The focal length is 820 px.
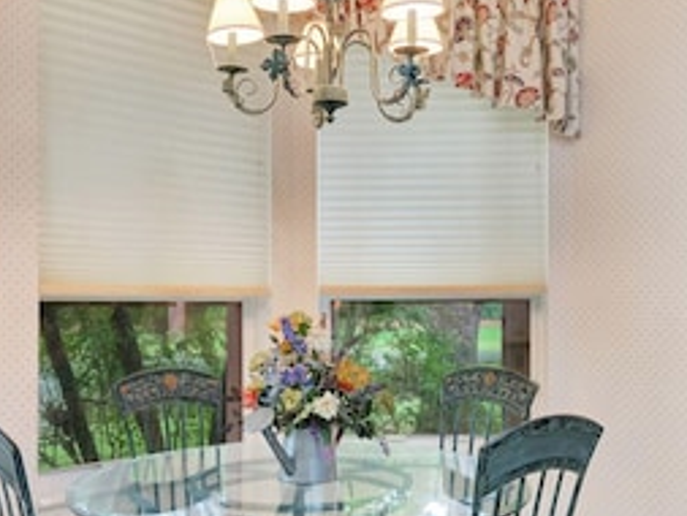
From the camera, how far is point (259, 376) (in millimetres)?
2188

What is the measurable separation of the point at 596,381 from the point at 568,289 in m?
0.39

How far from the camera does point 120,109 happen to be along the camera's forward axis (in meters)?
2.93

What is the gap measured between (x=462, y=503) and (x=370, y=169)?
1.71m

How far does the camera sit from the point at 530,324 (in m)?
3.47

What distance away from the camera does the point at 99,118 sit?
286 cm

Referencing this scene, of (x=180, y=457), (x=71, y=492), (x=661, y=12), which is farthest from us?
(x=661, y=12)

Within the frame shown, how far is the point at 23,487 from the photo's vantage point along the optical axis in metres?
1.49

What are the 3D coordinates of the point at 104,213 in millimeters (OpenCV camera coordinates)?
(-829, -148, 2861)

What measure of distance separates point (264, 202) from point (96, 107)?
77 cm

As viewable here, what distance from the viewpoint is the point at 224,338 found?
3.29 meters

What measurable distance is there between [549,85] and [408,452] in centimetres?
154

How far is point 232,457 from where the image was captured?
2588 mm

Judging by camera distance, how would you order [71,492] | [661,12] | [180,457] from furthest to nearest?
1. [661,12]
2. [180,457]
3. [71,492]

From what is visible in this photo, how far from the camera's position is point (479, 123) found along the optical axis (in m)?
3.46

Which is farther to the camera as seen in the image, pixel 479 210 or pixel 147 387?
pixel 479 210

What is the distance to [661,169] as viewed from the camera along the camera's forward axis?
3.06 metres

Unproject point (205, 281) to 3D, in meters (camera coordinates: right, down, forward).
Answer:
(-0.52, 0.09, 3.10)

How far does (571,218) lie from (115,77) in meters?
1.83

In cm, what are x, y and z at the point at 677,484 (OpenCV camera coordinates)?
(124, 84, 295)

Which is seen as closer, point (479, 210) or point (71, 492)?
point (71, 492)

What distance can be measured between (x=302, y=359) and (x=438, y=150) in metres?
1.58

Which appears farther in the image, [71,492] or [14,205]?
[14,205]
